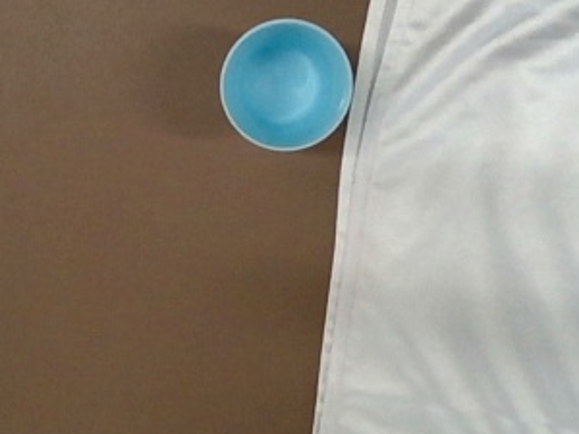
What's the depth to the surface at 201,95 (centimeters)?
Answer: 51.6 cm
What's the depth to the surface at 76,375 (centimeters)?
Answer: 54.4 cm
What's the depth to the surface at 186,0 (centimeters)?
Answer: 50.4 cm
What's the depth to the surface at 385,195 (centimeters)?
Answer: 53.3 cm
What's the depth to the surface at 18,134 (centimeters)?
Answer: 51.2 cm
What's the depth to the surface at 379,56 (centimeters)?
Answer: 51.6 cm
